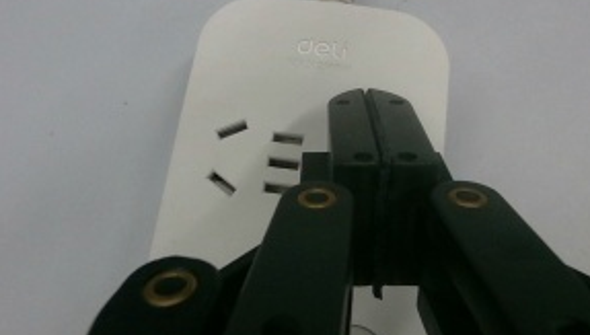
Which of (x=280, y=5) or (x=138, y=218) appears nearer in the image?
(x=280, y=5)

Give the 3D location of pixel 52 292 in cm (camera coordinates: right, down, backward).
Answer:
(-7.2, 3.7, -14.1)

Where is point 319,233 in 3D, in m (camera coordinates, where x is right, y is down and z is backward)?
(0.004, 0.010, -0.067)

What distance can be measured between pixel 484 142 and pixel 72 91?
137 mm

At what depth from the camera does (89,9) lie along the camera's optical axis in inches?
6.35

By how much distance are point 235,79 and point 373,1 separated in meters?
0.065

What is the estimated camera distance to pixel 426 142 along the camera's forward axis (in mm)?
83

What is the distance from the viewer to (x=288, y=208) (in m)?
0.073

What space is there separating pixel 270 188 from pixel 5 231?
91 mm

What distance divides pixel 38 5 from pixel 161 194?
85mm

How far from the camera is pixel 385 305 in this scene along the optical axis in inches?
3.84

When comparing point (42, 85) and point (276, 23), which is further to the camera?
point (42, 85)

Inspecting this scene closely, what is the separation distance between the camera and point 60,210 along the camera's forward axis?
146mm

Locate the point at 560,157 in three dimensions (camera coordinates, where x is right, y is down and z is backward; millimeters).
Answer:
(85, -3, -135)

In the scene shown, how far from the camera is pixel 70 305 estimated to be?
0.140m

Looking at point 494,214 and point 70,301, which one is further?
point 70,301

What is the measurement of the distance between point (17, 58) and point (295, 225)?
0.458 ft

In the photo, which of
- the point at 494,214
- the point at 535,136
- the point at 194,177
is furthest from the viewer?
the point at 535,136

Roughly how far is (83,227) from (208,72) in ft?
0.215

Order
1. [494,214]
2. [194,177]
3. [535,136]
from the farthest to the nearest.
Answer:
[535,136] > [194,177] > [494,214]

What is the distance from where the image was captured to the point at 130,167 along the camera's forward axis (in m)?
0.147

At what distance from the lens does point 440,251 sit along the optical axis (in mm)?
71

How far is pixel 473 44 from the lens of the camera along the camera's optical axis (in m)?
0.146
